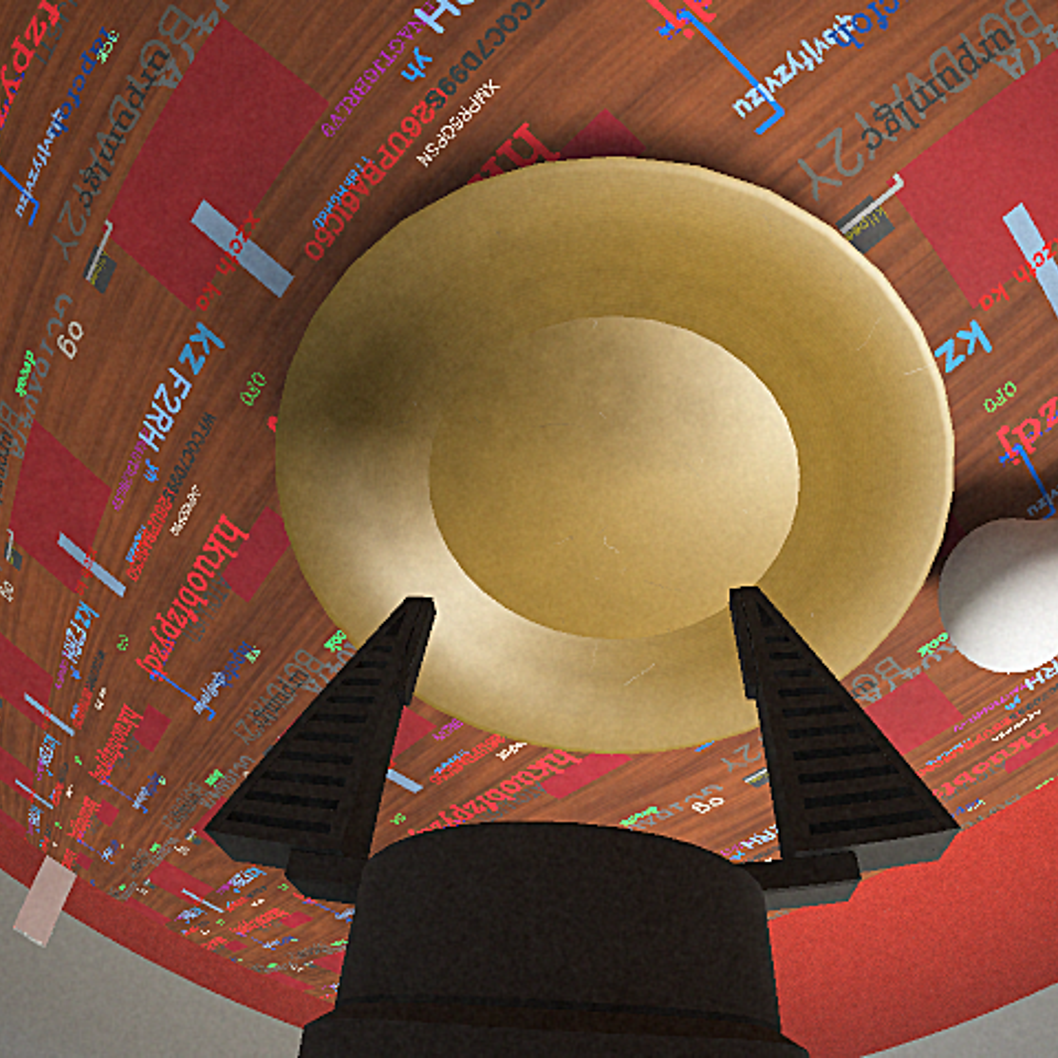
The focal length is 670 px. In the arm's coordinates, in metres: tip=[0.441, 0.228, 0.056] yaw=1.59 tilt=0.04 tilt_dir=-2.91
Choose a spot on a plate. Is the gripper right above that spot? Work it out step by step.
Plate: pixel (613, 448)
Where the gripper would land: (589, 488)
Gap right in the picture ≈ 0.007 m
Gap up in the picture ≈ 0.013 m
Picture right, in the arm's axes = (cos(yaw), sin(yaw)) = (cos(1.59), sin(1.59)) = (-0.019, 1.000)
Picture up, in the arm's axes = (-sin(yaw), cos(yaw)) = (-1.000, -0.019)
Move = gap right × picture right + gap up × picture up = 0.007 × (-0.019, 1.000) + 0.013 × (-1.000, -0.019) = (-0.013, 0.007) m
New position = tip + move = (0.441, 0.228) + (-0.013, 0.007) = (0.428, 0.235) m
Distance to move = √((-0.013)² + 0.007²) = 0.015 m
Lined up (within 0.02 m)? 0.015 < 0.02, so yes
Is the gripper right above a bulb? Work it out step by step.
Bulb: pixel (1039, 578)
Where the gripper would land: (589, 488)
Gap right in the picture ≈ 0.133 m
Gap up in the picture ≈ -0.013 m
Picture right, in the arm's axes = (cos(yaw), sin(yaw)) = (cos(1.59), sin(1.59)) = (-0.019, 1.000)
Picture up, in the arm's axes = (-sin(yaw), cos(yaw)) = (-1.000, -0.019)
Move = gap right × picture right + gap up × picture up = 0.133 × (-0.019, 1.000) + (-0.013) × (-1.000, -0.019) = (0.010, 0.133) m
New position = tip + move = (0.441, 0.228) + (0.010, 0.133) = (0.451, 0.361) m
Distance to move = √(0.010² + 0.133²) = 0.133 m
Lined up (within 0.02 m)? 0.133 ≥ 0.02, so no
